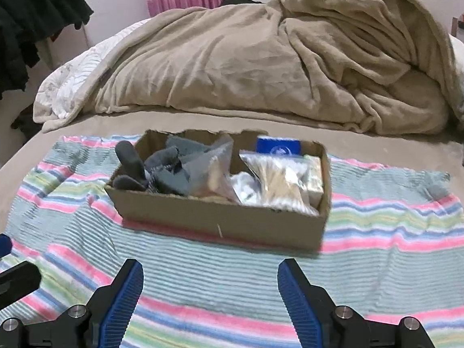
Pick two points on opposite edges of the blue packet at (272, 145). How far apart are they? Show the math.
Physical size ≈ 5.6 cm
Endpoints: (256, 144), (301, 148)
Size in pixels = √((301 − 256)² + (148 − 144)²) = 45 px
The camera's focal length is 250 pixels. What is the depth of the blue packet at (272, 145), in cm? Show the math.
Depth = focal length × physical size / size in pixels = 250 × 5.6 / 45 = 31.1 cm
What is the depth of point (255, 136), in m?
0.31
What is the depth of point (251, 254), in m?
0.27
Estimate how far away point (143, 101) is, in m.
0.60
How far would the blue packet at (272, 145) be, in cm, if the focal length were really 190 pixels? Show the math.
Depth = focal length × physical size / size in pixels = 190 × 5.6 / 45 = 23.6 cm
